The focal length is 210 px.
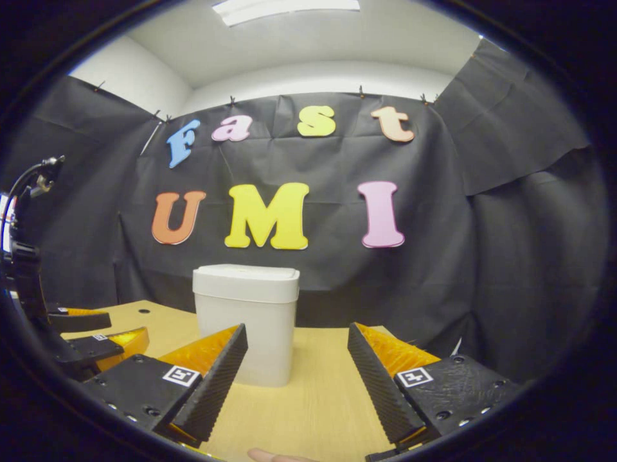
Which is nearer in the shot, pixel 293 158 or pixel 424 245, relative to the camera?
pixel 424 245

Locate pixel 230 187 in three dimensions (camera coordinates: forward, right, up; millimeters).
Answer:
(880, -357, 229)

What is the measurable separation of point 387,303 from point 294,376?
0.501 metres

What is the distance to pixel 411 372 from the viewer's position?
0.203ft

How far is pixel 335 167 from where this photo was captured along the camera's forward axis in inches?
33.67

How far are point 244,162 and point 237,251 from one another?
47.7cm

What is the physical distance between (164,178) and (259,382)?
1160 mm

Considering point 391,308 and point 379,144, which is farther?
point 379,144

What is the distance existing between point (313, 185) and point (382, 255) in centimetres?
42.4

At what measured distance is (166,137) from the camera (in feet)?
3.177

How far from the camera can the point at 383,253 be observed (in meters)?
0.743

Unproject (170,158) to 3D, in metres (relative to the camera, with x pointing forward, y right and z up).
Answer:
(0.935, -0.802, 0.498)

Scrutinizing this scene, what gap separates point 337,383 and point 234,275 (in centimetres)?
38.0

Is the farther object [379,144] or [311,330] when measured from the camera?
[379,144]

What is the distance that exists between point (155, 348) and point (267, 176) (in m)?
0.872

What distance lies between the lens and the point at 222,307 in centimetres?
31.9

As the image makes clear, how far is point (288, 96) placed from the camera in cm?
96.8

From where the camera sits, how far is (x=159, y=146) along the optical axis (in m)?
0.950

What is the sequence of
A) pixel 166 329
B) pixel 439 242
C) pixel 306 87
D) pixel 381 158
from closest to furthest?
pixel 166 329 < pixel 439 242 < pixel 381 158 < pixel 306 87

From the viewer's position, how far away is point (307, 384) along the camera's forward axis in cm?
35.5

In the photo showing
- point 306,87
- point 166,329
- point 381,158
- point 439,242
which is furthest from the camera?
point 306,87

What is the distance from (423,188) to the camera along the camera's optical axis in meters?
0.744

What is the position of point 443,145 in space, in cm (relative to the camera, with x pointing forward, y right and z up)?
(73.7, 64.6, 46.9)
